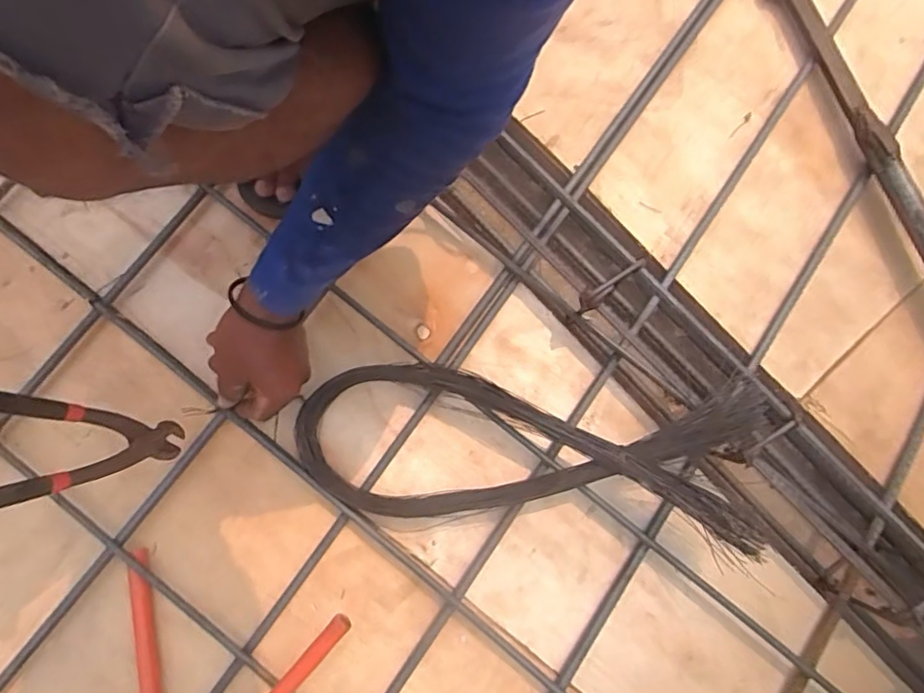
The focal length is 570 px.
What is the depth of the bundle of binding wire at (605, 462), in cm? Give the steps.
Edge pixels: (300, 409), (752, 436)
True size ≈ 40.3 cm
Apparent size = √((752 - 300)² + (436 - 409)²) = 453 px
Distance from the camera = focal length · true size / apparent size = 570 · 40.3 / 453 = 50.7 cm
